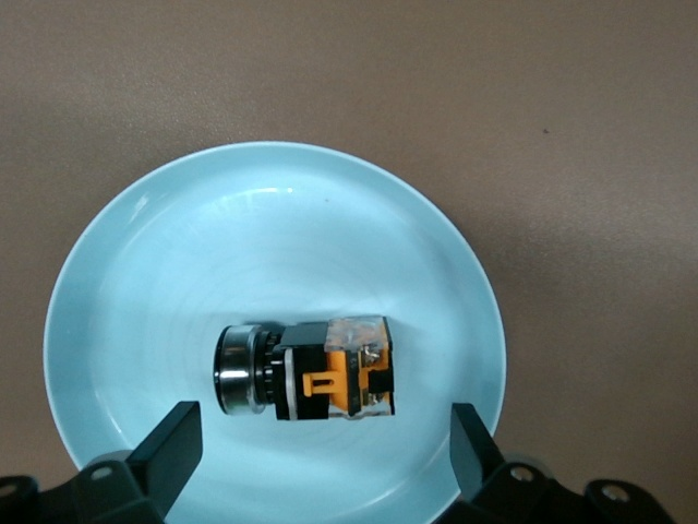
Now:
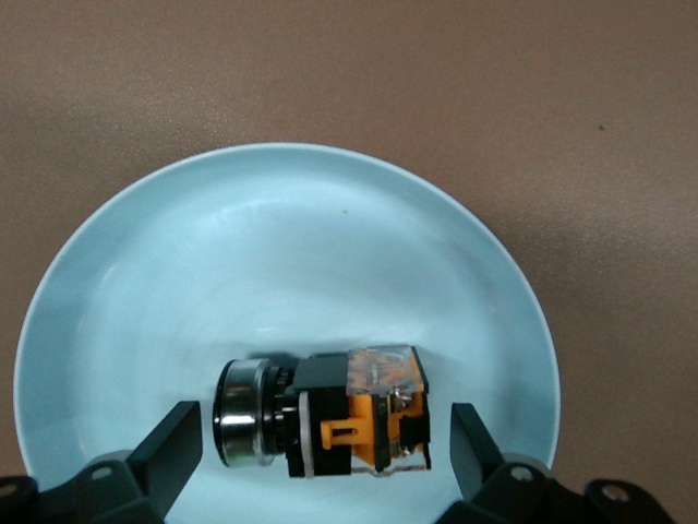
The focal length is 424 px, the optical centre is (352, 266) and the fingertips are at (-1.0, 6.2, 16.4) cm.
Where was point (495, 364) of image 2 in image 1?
[451, 331]
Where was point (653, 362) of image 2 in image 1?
[591, 333]
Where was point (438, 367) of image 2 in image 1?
[405, 334]
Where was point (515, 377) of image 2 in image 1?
[467, 342]
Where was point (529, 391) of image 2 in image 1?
[479, 355]
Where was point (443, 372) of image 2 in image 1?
[409, 339]
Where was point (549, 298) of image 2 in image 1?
[501, 277]
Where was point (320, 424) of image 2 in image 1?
[302, 375]
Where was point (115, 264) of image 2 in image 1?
[129, 244]
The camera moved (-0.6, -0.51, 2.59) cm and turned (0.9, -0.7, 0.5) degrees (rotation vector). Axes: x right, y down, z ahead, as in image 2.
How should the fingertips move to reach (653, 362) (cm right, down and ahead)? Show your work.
Same point in image 1: (591, 333)
Lens distortion: small
Corrected for the turn = (591, 333) rotated by (-0.9, 0.7, -0.5) degrees = (599, 338)
Disparity in x = 599 - 653 = -54 px
Pixels from centre = 599 - 352 = 247 px
Depth = (focal length * move right - pixels from centre * move ahead) / disparity = (424 * (-0.6) - 247 * 2.59) / (-54) = (-254.4 - 639.73) / (-54) = -894.13 / (-54) = 16.6 cm
Right of the camera = (x - centre x) * depth / focal length = (653 - 352) * 16.6 / 424 = 11.8 cm
Down from the camera = (y - centre y) * depth / focal length = (362 - 266) * 16.6 / 424 = 3.8 cm
Offset = (right, down, depth) - fingertips = (11.8, 3.8, 16.6) - (-1.0, 6.2, 16.4) = (12.8, -2.4, 0.2) cm
Is that point where the fingertips would close? no
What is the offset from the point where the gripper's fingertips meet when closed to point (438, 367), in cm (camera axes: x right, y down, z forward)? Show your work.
Same point in image 1: (405, 334)
Lens distortion: small
Corrected for the turn = (405, 334) rotated by (-0.9, 0.7, -0.5) degrees = (411, 340)
Disparity in x = 411 - 438 = -27 px
Pixels from centre = 411 - 352 = 59 px
Depth = (focal length * move right - pixels from centre * move ahead) / disparity = (424 * (-0.6) - 59 * 2.59) / (-27) = (-254.4 - 152.81) / (-27) = -407.21 / (-27) = 15.1 cm
Right of the camera = (x - centre x) * depth / focal length = (438 - 352) * 15.1 / 424 = 3.1 cm
Down from the camera = (y - centre y) * depth / focal length = (367 - 266) * 15.1 / 424 = 3.6 cm
Offset = (right, down, depth) - fingertips = (3.1, 3.6, 15.1) - (-1.0, 6.2, 16.4) = (4.1, -2.6, -1.3) cm
Is that point where the fingertips would close? no
